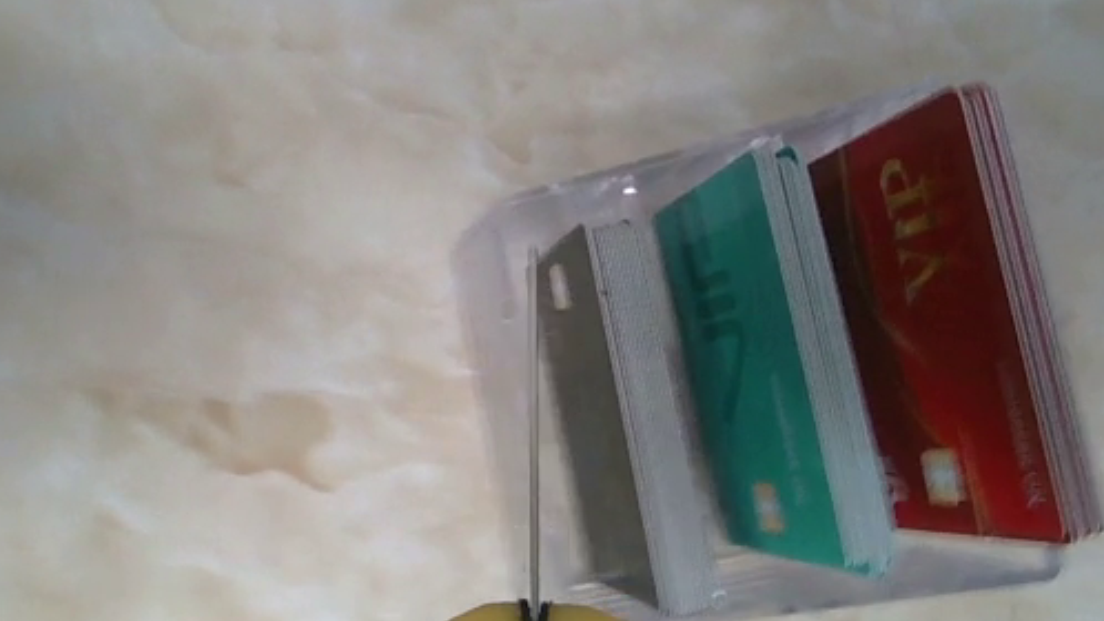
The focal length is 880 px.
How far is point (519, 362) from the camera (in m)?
0.248
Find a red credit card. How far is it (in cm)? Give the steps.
Position in the image: (918, 269)
Endpoints: (884, 124), (982, 532)
Span in pixels = √((982 − 884)² + (532 − 124)²) = 420 px
Actual span ≈ 8.5 cm
Distance = focal length × actual span ÷ span in pixels = 880 × 8.5 ÷ 420 = 17.8 cm
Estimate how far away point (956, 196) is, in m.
0.166
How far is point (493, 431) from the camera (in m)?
0.247
